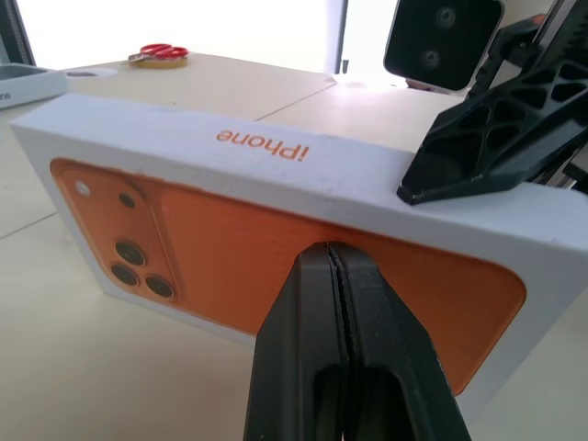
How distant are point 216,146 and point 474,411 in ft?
0.43

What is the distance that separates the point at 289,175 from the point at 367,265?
3.6cm

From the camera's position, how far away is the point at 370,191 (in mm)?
96

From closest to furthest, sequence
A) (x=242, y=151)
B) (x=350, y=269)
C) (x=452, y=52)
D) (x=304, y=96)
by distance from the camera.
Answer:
1. (x=350, y=269)
2. (x=242, y=151)
3. (x=452, y=52)
4. (x=304, y=96)

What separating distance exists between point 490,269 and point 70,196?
0.487ft

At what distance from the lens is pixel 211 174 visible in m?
0.11

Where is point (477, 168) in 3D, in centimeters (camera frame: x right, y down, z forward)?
(4.8, -1.4, 9.5)

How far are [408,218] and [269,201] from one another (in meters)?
0.04

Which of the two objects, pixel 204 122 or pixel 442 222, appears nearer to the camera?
pixel 442 222

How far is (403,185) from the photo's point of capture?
0.09m

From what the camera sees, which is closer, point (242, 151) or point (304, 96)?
point (242, 151)

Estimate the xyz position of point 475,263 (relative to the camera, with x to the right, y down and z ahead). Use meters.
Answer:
(0.046, 0.011, 0.093)

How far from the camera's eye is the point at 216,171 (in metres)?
0.11

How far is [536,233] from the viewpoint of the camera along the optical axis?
0.280 feet

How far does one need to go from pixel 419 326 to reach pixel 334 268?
0.02m

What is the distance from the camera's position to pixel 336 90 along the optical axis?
0.60m

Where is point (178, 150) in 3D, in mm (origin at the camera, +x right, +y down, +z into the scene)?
(-37, -22, 112)

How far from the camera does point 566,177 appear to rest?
118 mm

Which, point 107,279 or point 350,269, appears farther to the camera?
point 107,279

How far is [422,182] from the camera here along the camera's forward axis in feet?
0.31

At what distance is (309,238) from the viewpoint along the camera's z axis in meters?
0.11

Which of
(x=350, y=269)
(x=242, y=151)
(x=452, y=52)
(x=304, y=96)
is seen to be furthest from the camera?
(x=304, y=96)

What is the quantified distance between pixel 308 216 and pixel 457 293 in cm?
4.7
